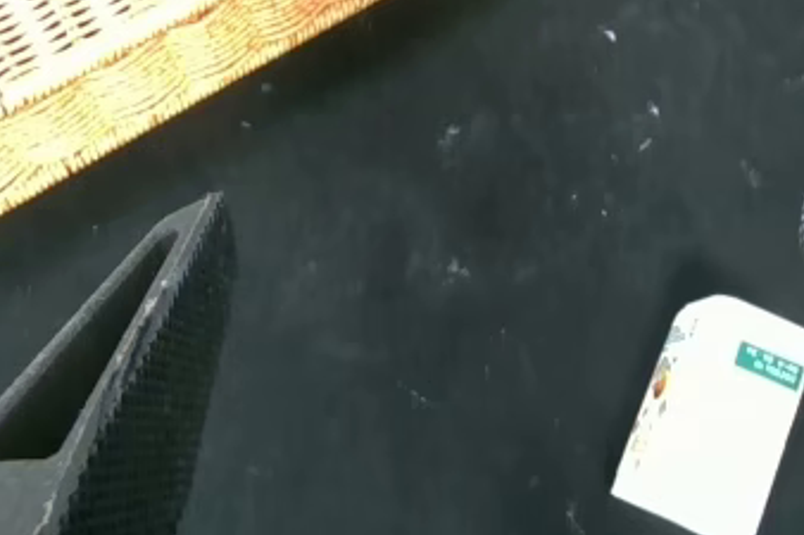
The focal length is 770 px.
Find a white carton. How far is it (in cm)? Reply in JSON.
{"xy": [721, 414], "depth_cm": 26.0}
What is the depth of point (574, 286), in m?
0.305
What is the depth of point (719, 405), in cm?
26.0
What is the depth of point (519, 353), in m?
0.299
